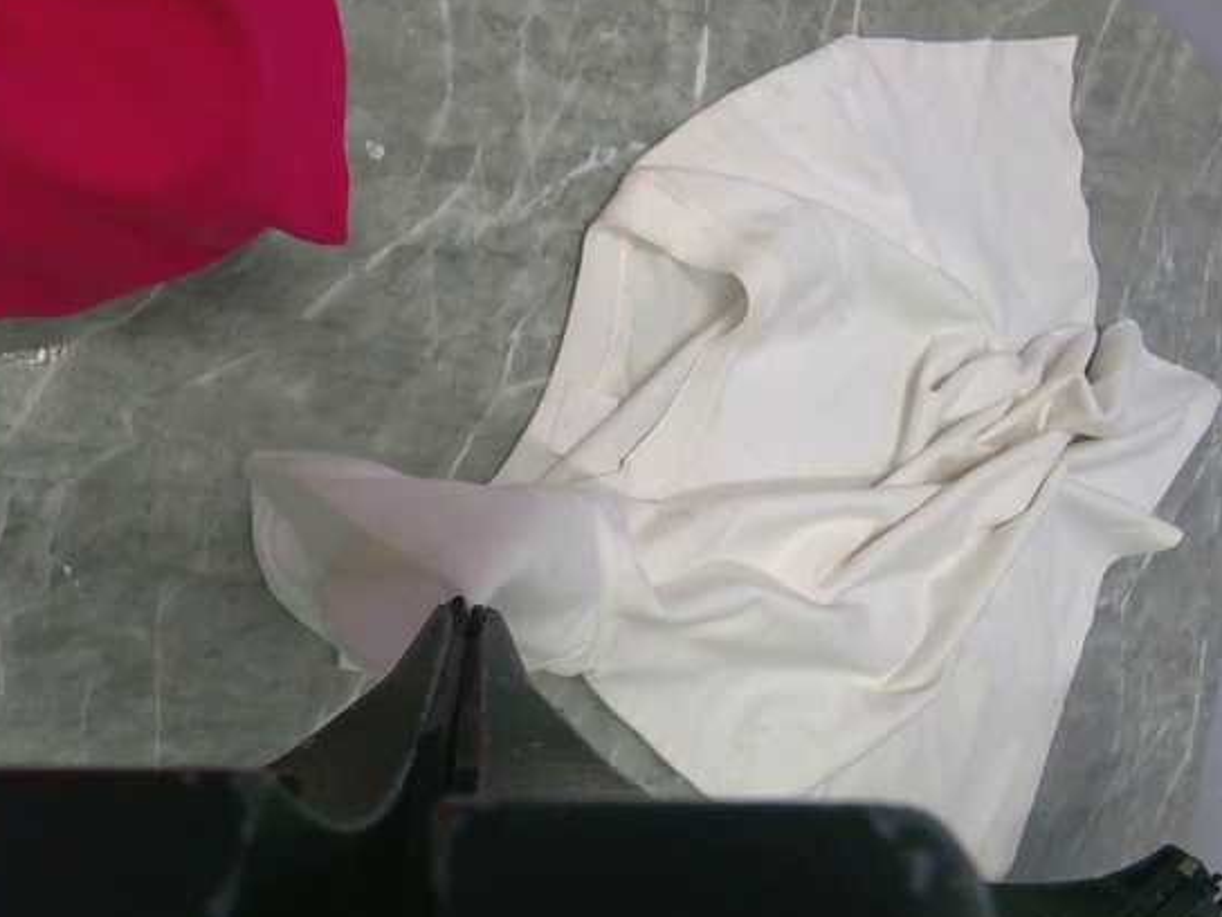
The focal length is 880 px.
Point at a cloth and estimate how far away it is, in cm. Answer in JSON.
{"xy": [821, 491], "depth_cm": 44.8}
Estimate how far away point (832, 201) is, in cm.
43.2
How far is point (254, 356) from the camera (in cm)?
30.1
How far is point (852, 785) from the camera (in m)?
0.484
